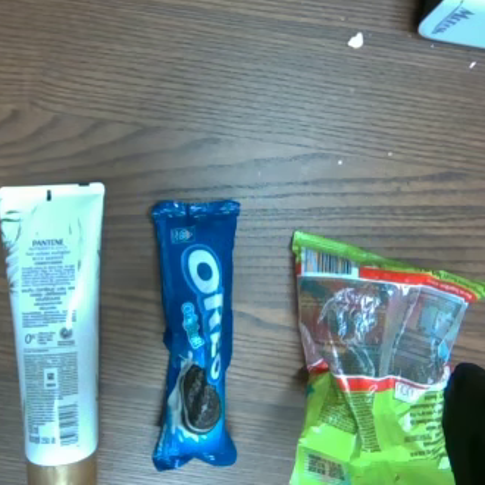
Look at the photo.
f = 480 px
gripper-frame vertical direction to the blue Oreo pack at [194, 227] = down
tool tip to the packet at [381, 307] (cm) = 28
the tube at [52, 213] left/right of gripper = left
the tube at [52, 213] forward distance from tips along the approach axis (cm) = 24
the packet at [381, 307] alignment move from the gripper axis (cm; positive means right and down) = (14, 13)
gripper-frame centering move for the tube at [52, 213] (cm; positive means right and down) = (-10, 7)
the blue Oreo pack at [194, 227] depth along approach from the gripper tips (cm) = 22
